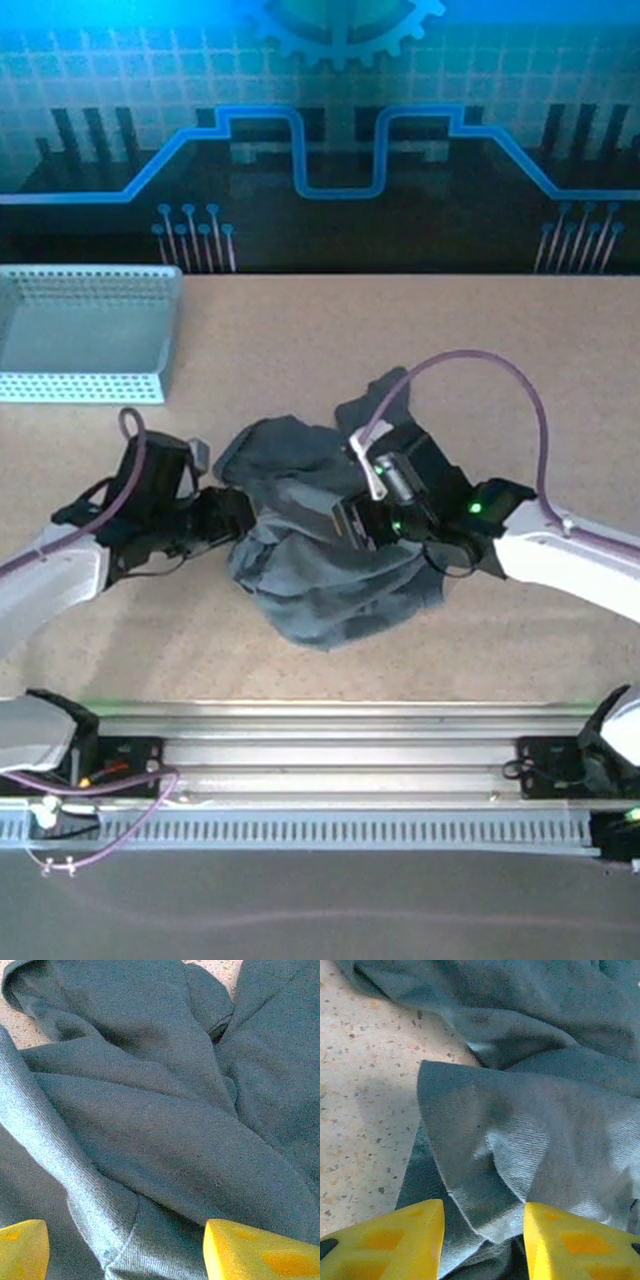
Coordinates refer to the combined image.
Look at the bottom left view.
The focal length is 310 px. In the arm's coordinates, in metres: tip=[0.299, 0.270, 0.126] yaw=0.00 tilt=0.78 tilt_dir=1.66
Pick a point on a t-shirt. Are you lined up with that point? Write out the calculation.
T-shirt: at (167, 1102)
Where the gripper would land if lowered straight down: (129, 1234)
Offset right in the image ≈ 0.016 m
Offset up in the image ≈ 0.048 m
Image right, in the arm's axes = (cos(yaw), sin(yaw)) = (cos(0.00), sin(0.00)) = (1.000, 0.000)
Image up, in the arm's axes = (-sin(yaw), cos(yaw)) = (0.000, 1.000)
Move = offset right × image right + offset up × image up = 0.016 × (1.000, 0.000) + 0.048 × (0.000, 1.000) = (0.016, 0.048) m
Target = tip + move = (0.299, 0.270) + (0.016, 0.048) = (0.315, 0.318) m
Distance to move = √(0.016² + 0.048²) = 0.051 m
Lined up (within 0.02 m)? 0.051 ≥ 0.02, so no
